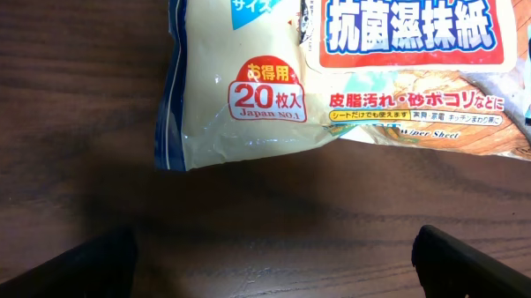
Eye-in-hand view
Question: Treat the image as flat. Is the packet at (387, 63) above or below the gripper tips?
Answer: Above

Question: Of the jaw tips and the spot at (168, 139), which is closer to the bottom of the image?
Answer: The jaw tips

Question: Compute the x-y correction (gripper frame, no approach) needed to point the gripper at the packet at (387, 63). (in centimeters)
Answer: Right 5.4 cm / up 4.6 cm

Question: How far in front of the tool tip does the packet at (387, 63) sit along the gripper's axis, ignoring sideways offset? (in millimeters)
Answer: 63 mm

